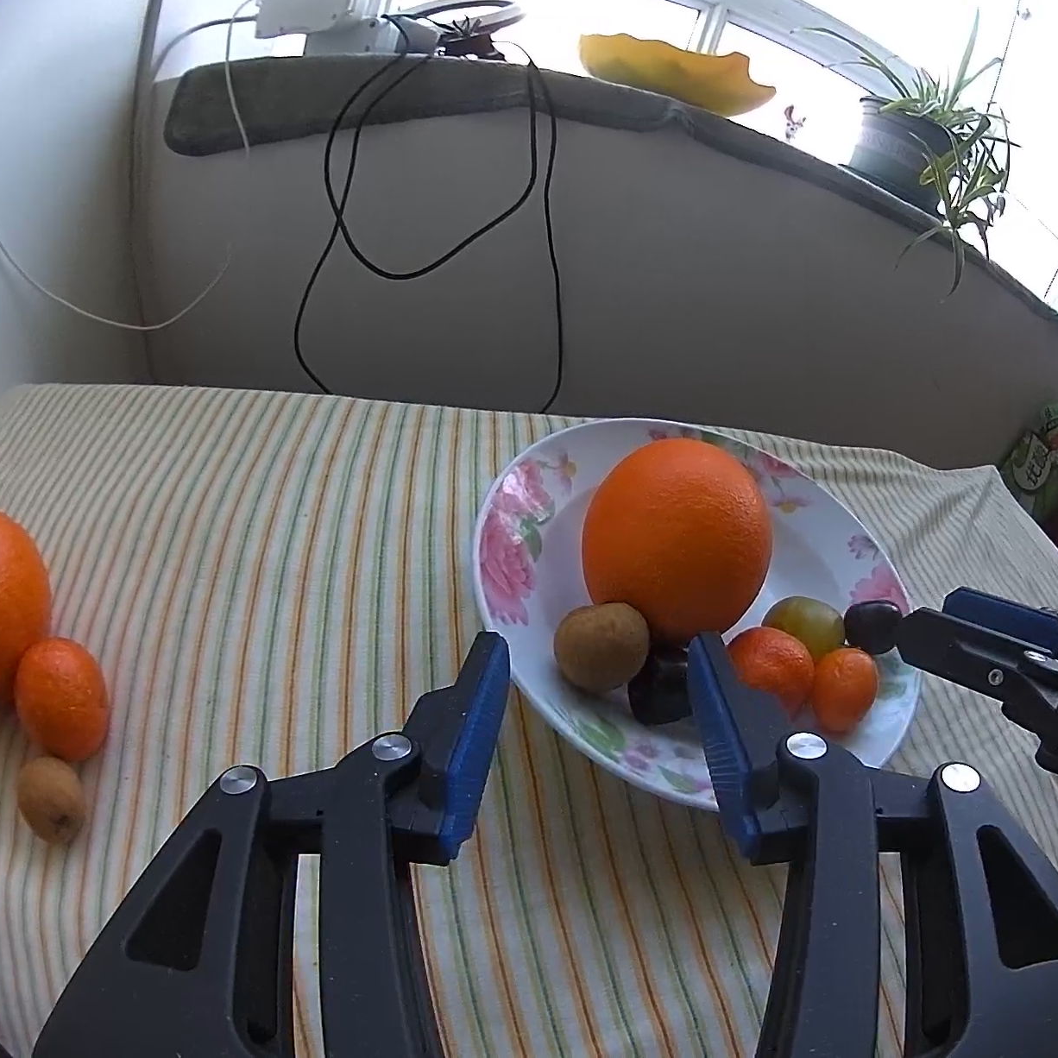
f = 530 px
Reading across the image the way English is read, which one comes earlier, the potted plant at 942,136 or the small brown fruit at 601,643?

the small brown fruit

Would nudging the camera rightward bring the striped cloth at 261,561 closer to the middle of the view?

no

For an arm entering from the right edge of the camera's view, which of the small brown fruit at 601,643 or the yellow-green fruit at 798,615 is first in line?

the yellow-green fruit

